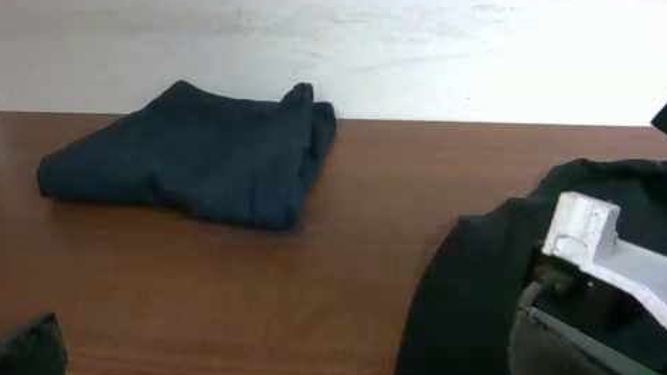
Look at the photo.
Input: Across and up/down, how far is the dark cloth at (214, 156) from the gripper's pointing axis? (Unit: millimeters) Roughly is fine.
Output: 78 millimetres left, then 122 millimetres down.
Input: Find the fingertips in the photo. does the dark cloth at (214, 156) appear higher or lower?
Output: Higher.
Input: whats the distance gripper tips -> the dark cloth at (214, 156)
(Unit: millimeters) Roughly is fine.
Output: Around 391 millimetres.
